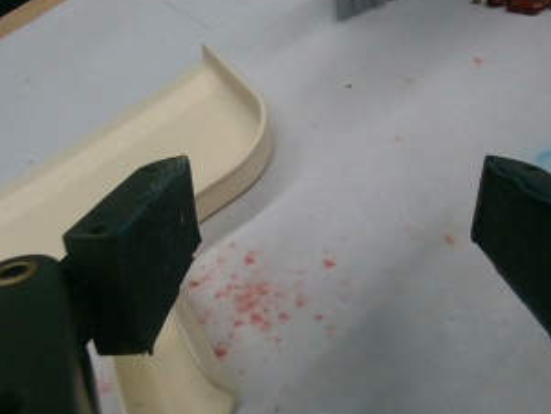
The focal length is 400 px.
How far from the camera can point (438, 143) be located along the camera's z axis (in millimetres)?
166

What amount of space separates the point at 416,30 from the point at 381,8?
0.031 metres

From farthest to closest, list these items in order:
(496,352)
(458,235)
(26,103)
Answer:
(26,103)
(458,235)
(496,352)

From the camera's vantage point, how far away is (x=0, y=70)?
0.310 meters

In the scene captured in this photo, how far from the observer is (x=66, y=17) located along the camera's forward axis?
33.0 cm

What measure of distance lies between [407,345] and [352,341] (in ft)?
0.060

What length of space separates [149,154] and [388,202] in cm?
12.5

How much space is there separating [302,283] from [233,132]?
90mm

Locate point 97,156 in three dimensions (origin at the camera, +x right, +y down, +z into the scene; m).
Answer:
(-0.094, -0.027, 0.222)

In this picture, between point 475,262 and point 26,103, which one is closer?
point 475,262

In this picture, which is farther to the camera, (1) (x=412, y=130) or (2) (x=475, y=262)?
(1) (x=412, y=130)

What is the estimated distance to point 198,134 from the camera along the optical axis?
0.689 ft

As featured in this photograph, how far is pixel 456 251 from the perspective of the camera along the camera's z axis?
139mm

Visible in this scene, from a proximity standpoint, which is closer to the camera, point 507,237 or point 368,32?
point 507,237

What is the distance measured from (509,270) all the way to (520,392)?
0.160 ft

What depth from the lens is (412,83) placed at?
0.189m

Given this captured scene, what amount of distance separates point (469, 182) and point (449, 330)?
0.061 metres

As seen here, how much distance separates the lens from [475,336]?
0.403 feet

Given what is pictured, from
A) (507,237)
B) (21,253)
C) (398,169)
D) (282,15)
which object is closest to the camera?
(507,237)

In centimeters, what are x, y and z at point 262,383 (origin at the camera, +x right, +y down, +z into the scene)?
(-0.4, 6.0, 13.6)

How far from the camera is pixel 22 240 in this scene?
0.203 m

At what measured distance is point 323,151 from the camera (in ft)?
0.598

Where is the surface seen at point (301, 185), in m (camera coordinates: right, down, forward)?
(0.012, -0.009, 0.175)
